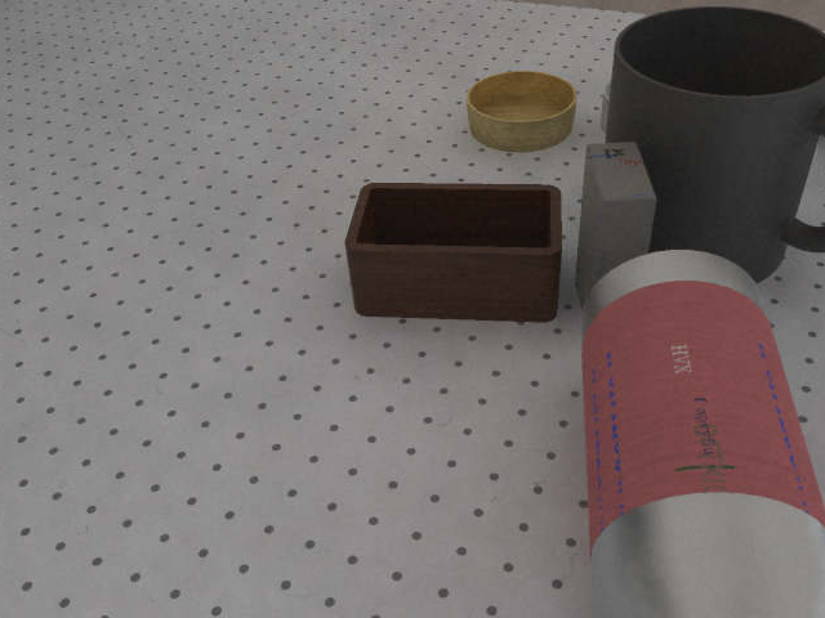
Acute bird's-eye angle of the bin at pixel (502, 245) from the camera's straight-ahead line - 80 degrees
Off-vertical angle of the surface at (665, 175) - 0 degrees
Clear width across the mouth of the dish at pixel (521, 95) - 0.05 m
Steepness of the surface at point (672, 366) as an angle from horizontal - 18 degrees
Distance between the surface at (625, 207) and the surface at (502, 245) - 0.08 m
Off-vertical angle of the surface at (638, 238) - 0 degrees
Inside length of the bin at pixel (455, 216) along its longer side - 0.07 m
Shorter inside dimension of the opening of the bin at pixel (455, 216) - 0.04 m
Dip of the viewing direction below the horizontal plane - 41 degrees
